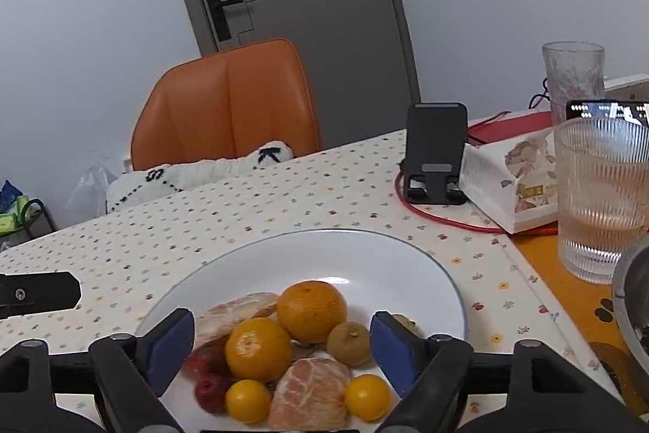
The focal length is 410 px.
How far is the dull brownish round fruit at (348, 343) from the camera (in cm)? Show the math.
Actual span ≈ 2.7 cm
Opposite edges: (348, 321), (348, 367)
Span in pixels = 367 - 321 = 46 px
Distance from the camera = focal length · actual span / span in pixels = 410 · 2.7 / 46 = 24.1 cm
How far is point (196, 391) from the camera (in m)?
0.227
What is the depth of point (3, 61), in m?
1.520
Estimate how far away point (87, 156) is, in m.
1.775
